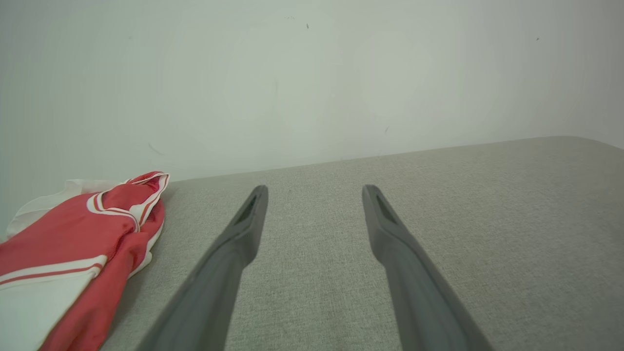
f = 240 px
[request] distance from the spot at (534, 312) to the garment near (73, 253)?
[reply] Taking depth into account, the spot at (534, 312) and the garment near (73, 253) are 39.4 cm apart.
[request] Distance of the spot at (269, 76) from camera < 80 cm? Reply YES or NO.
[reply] YES
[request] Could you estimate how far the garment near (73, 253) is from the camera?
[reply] Seen from the camera, the garment near (73, 253) lies at a depth of 20.2 cm.
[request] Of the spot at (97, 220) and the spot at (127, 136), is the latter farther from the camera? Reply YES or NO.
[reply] YES
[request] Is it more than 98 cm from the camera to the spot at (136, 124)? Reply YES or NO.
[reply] NO
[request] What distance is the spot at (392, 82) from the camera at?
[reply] Looking through the camera, the spot at (392, 82) is about 55.5 cm away.
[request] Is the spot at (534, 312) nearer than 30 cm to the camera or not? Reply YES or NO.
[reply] YES
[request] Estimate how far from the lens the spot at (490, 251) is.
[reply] The estimated depth of the spot at (490, 251) from the camera is 22.9 cm.
